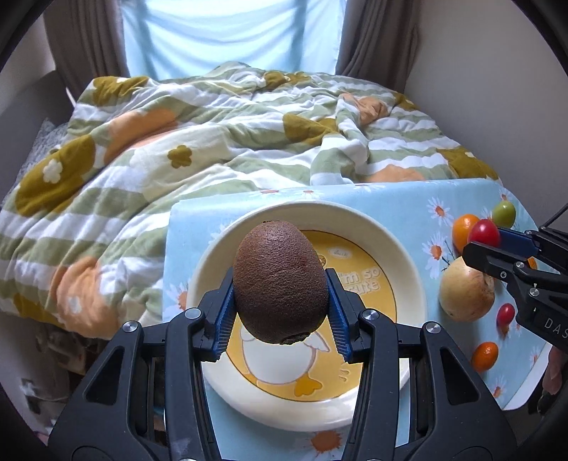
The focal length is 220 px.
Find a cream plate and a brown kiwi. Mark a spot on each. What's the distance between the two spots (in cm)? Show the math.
Cream plate: pixel (302, 386), depth ≈ 13.7 cm
Brown kiwi: pixel (279, 276), depth ≈ 9.3 cm
Gap across the image ≈ 11.3 cm
Depth gap = 13.7 − 9.3 = 4.4 cm
Straight-line distance = √(gap across the image² + depth gap²) = √(11.3² + 4.4²) = 12.1 cm
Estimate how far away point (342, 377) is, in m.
0.14
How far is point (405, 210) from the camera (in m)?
0.26
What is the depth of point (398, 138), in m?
0.70
